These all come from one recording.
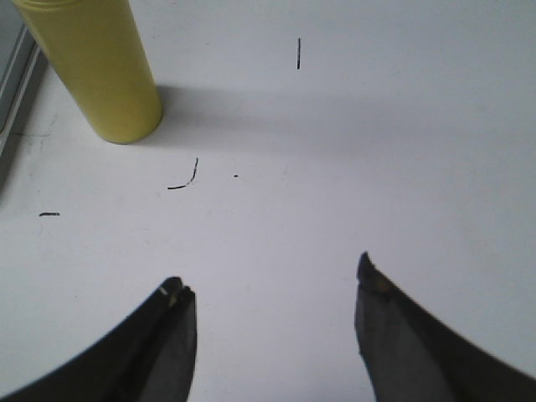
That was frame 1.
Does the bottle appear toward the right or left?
Left
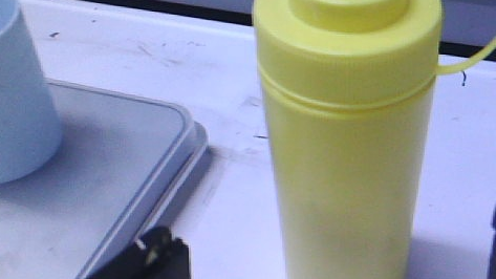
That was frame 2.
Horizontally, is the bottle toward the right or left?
Right
